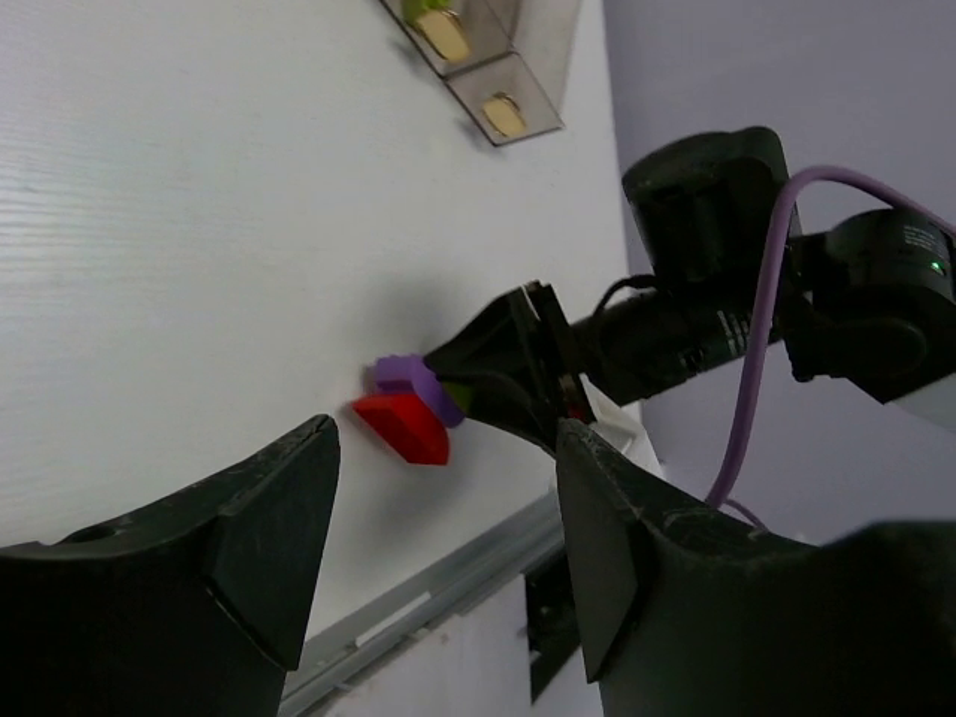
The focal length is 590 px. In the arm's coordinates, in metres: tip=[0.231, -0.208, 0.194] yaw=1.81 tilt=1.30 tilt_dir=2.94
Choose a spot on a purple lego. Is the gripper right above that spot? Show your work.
Purple lego: at (399, 374)
Spot straight below the gripper: (100, 440)
Gap right in the image ~ 0.148 m
Gap up in the image ~ 0.045 m
Image right, in the arm's axes = (cos(yaw), sin(yaw)) = (cos(1.81), sin(1.81)) = (-0.237, 0.972)
Image up, in the arm's axes = (-sin(yaw), cos(yaw)) = (-0.972, -0.237)
Move = gap right * image right + gap up * image up = 0.148 * (-0.237, 0.972) + 0.045 * (-0.972, -0.237) = (-0.079, 0.133) m
Goal = tip + move = (0.231, -0.208) + (-0.079, 0.133) = (0.152, -0.075) m
Distance to move = sqrt((-0.079)**2 + 0.133**2) = 0.155 m
Lined up (within 0.02 m)? 0.155 >= 0.02, so no
